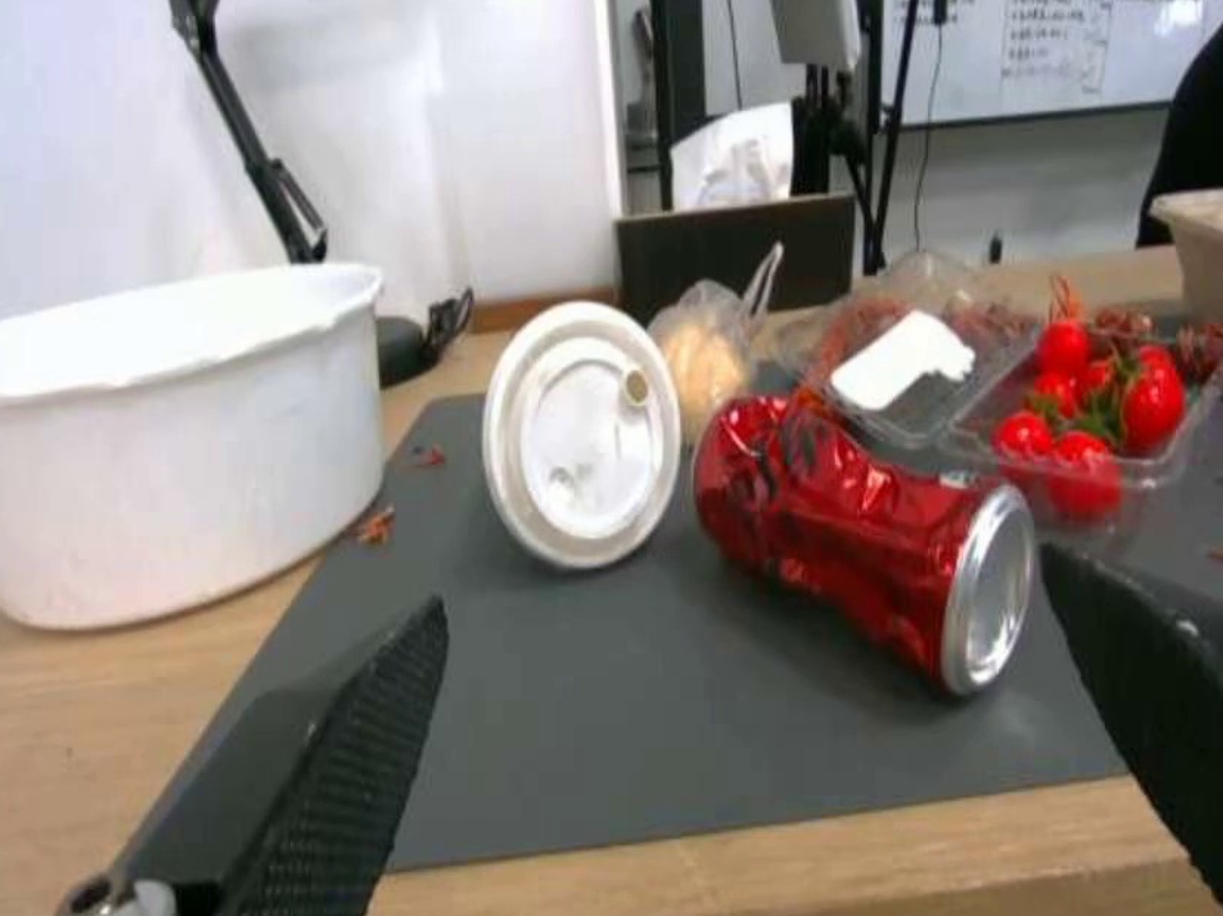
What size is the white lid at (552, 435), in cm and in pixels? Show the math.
Real span ≈ 8.7 cm
Edge pixels: (483, 435), (679, 435)
Span in pixels = 679 - 483 = 196 px
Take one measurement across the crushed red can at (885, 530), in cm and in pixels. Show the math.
Real span ≈ 13.5 cm
Edge pixels: (710, 425), (1024, 614)
Span in pixels = sqrt((1024 - 710)^2 + (614 - 425)^2) = 366 px
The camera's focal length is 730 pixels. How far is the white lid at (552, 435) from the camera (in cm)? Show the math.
Depth = focal length * real span / span in pixels = 730 * 8.7 / 196 = 32.4 cm
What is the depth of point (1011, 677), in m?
0.25
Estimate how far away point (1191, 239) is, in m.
0.51
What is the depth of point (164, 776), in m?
0.26
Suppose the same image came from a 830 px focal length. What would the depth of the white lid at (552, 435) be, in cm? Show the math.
Depth = focal length * real span / span in pixels = 830 * 8.7 / 196 = 36.8 cm
